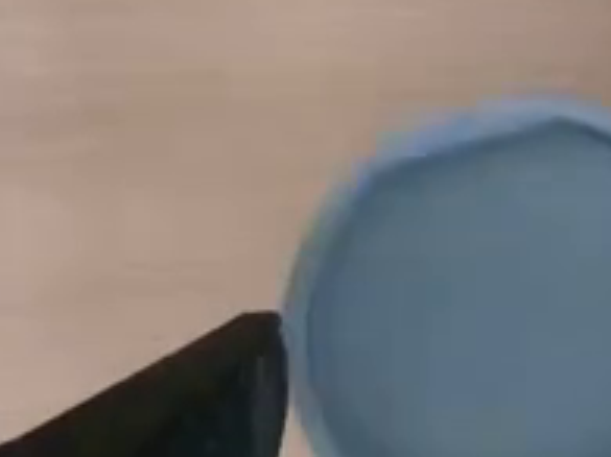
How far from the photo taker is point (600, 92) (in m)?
0.207

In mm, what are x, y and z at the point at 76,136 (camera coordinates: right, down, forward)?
(-45, -19, 220)

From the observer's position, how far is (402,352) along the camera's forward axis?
136mm

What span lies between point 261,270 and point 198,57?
0.046 metres

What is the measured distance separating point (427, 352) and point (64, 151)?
0.111 m

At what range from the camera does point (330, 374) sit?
0.136m

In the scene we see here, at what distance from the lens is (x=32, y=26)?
221mm

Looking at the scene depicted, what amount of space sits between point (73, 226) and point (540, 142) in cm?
11.7

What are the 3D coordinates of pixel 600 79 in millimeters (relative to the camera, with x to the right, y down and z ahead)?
(62, -31, 207)

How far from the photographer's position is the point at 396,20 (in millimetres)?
212

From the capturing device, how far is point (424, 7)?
211mm

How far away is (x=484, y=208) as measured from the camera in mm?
132

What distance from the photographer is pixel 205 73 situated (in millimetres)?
217

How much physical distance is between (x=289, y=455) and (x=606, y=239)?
10.4cm

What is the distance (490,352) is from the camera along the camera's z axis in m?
0.135

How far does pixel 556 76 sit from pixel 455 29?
2.3 cm

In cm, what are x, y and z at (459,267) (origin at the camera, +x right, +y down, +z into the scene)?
(2.1, 0.5, 13.4)

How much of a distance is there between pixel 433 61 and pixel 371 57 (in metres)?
0.013
